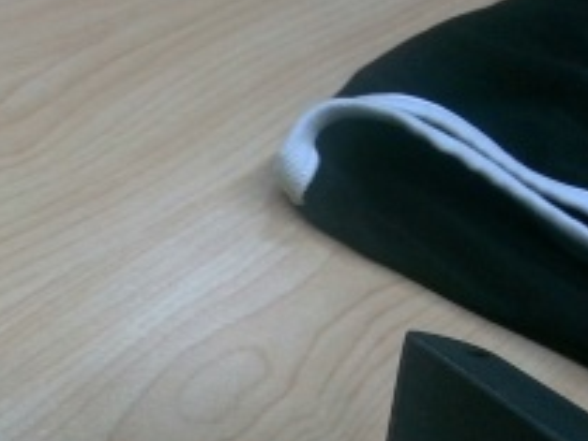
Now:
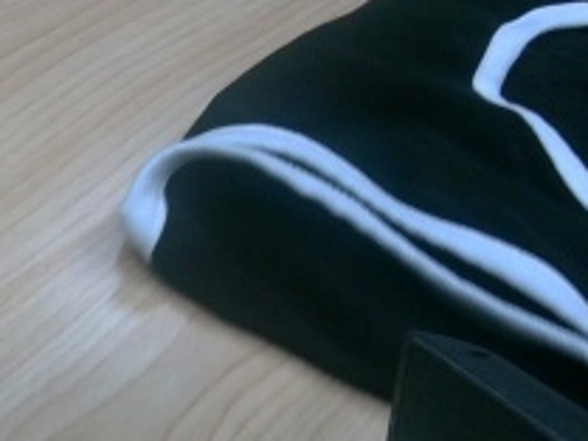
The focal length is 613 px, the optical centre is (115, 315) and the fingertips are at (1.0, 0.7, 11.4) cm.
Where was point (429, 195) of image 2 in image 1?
[560, 162]
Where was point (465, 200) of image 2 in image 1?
out of view
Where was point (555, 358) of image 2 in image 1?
out of view
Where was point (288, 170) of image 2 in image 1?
[428, 129]
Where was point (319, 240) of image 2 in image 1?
[455, 191]
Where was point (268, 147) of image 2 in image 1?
[410, 110]
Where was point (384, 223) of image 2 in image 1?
[516, 180]
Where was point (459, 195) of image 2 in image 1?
out of view
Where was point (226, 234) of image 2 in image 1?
[369, 183]
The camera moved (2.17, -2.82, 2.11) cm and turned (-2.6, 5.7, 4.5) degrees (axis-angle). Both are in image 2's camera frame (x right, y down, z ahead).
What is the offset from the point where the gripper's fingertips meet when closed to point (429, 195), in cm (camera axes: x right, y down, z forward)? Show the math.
Same point in image 1: (560, 162)
Lens distortion: small
Corrected for the turn = (560, 162) rotated by (2.6, -5.7, -4.5) degrees = (465, 112)
Disparity in y = 112 − 195 = -83 px
Pixels from centre = 112 − 315 = -203 px
Depth = (focal length × move down − pixels from centre × move ahead) ÷ disparity = (613 × (-2.82) − (-203) × 2.11) ÷ (-83) = (-1728.66 − (-428.33)) ÷ (-83) = -1300.33 ÷ (-83) = 15.7 cm
Right of the camera = (x − centre x) × depth ÷ focal length = (429 − 115) × 15.7 ÷ 613 = 8.0 cm
Down from the camera = (y − centre y) × depth ÷ focal length = (195 − 315) × 15.7 ÷ 613 = -3.1 cm
From the fingertips = (right, down, depth) − fingertips = (8.0, -3.1, 15.7) − (1.0, 0.7, 11.4) = (7.0, -3.8, 4.3) cm
Is that point where the fingertips would close? no
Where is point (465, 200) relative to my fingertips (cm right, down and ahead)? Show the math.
Same point in image 1: out of view, so can't triangulate
Depth ≈ 15.8 cm
Right of the camera = (x − centre x) × depth ÷ focal length = (465 − 115) × 15.8 ÷ 613 = 9.0 cm
Down from the camera = (y − centre y) × depth ÷ focal length = (200 − 315) × 15.8 ÷ 613 = -3.0 cm
From the fingertips = (right, down, depth) − fingertips = (9.0, -3.0, 15.8) − (1.0, 0.7, 11.4) = (8.0, -3.7, 4.4) cm
Is that point where the fingertips would close? no
